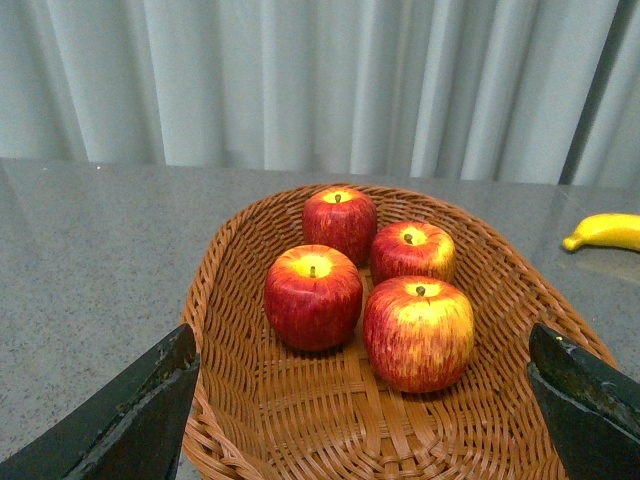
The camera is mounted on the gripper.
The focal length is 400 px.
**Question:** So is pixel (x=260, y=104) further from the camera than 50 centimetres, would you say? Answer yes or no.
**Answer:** yes

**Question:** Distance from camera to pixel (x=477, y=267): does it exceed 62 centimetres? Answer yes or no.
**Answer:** no

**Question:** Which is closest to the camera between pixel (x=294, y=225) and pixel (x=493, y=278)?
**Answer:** pixel (x=493, y=278)

